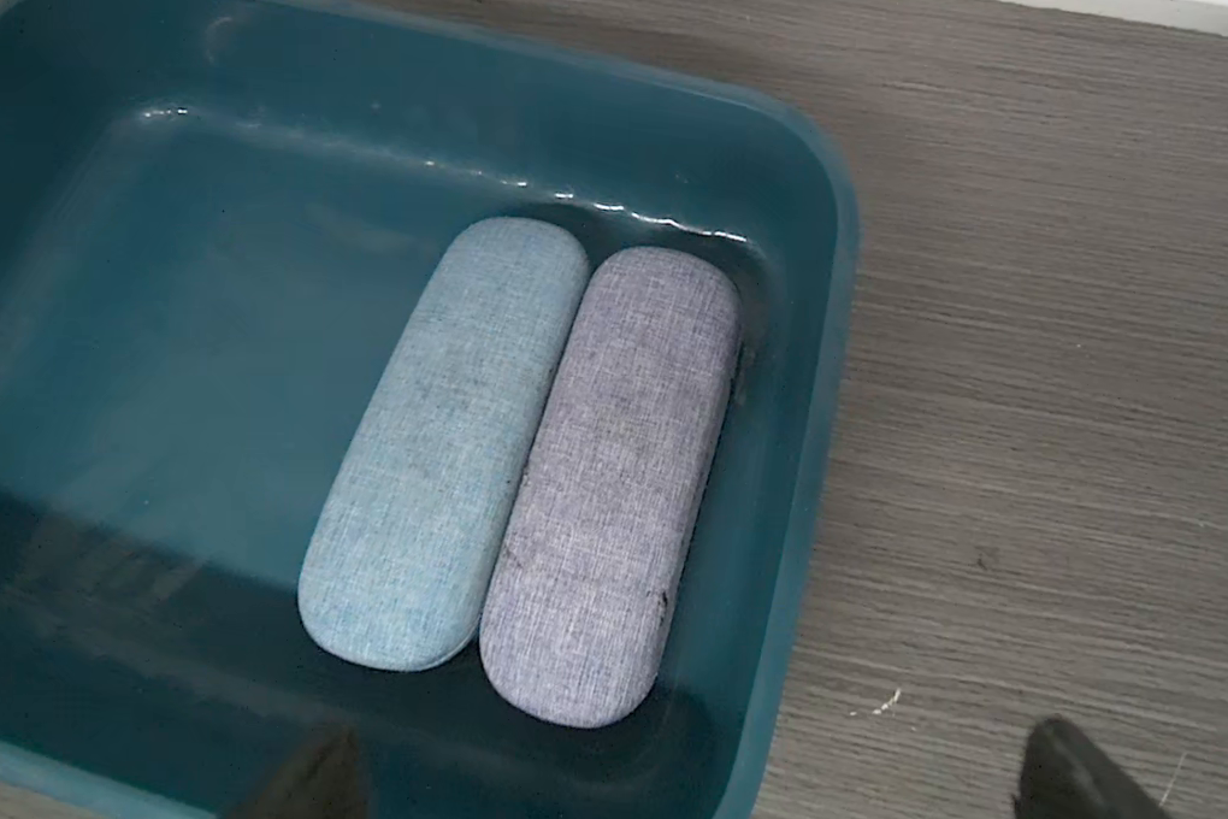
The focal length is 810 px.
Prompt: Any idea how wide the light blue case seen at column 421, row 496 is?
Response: Roughly 5.9 centimetres.

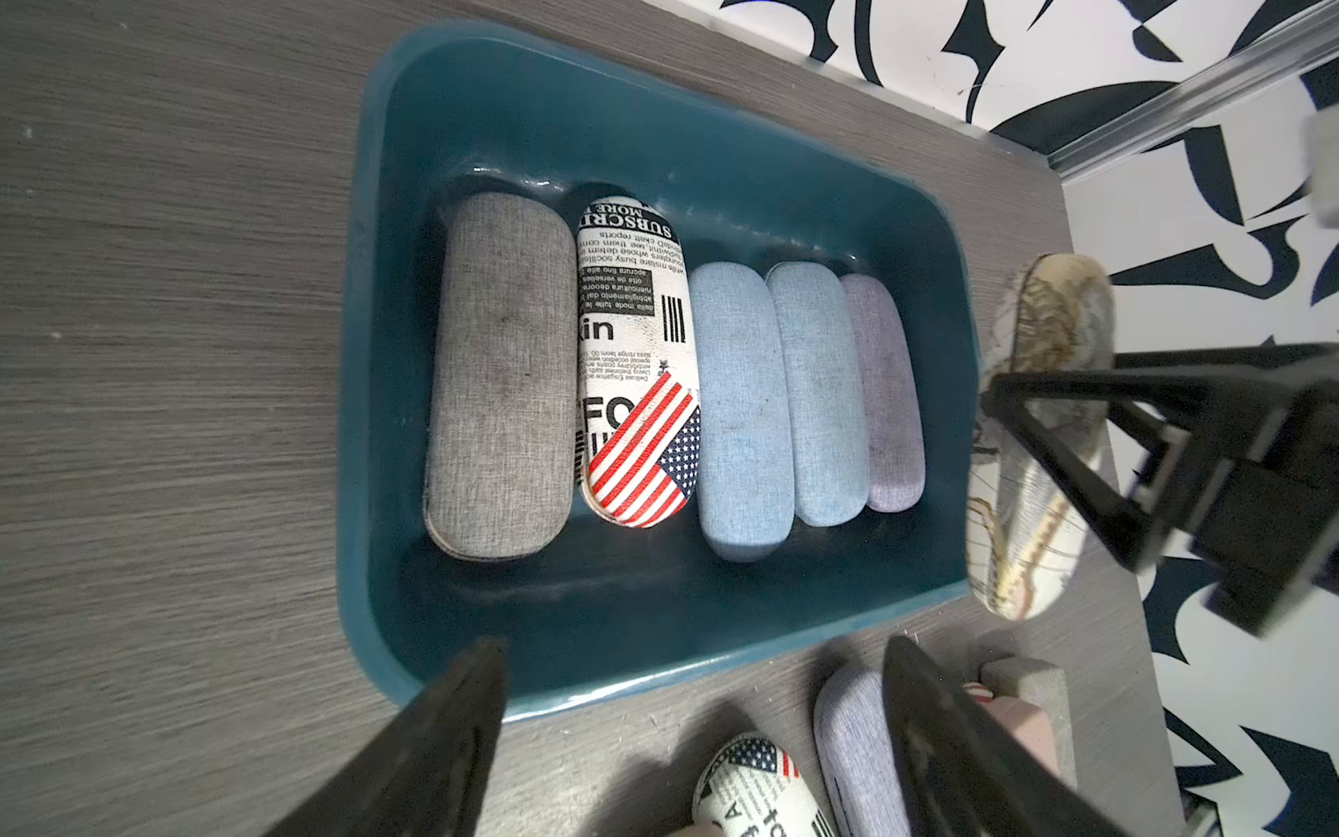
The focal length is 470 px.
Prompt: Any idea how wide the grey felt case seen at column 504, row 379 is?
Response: Roughly 5.7 centimetres.

